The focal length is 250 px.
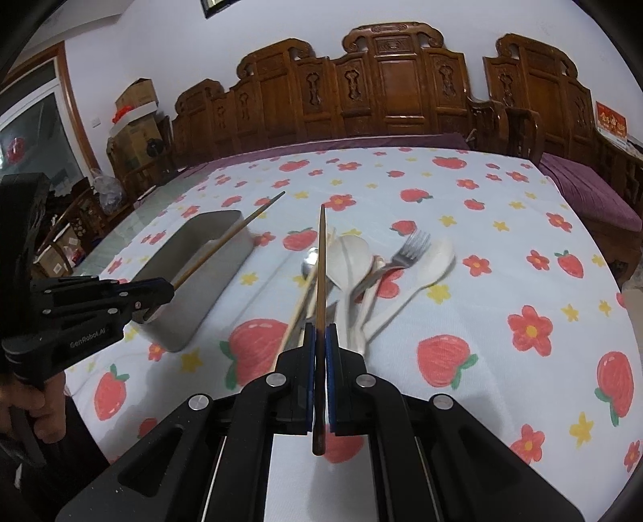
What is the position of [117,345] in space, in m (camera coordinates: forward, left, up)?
(0.261, 0.298, -0.110)

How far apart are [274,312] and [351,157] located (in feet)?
1.520

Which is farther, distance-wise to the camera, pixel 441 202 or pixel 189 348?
pixel 441 202

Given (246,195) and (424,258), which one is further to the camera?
(246,195)

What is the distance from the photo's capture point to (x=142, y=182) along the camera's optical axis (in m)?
1.469

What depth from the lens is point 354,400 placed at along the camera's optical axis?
7.4 cm

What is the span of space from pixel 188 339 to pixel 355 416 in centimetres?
24.2

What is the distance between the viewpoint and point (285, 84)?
1.125 m

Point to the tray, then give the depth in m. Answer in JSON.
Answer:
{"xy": [225, 281], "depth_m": 0.301}

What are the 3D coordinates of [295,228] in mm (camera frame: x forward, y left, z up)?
(369, 38, 63)

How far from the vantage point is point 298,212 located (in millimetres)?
405

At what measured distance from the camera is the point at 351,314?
232mm

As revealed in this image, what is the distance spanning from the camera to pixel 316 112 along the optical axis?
1.159m

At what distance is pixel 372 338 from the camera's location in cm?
20.9

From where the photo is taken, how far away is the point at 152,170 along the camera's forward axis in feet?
4.985

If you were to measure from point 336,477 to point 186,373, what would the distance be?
179mm

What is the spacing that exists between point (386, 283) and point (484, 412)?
161 mm
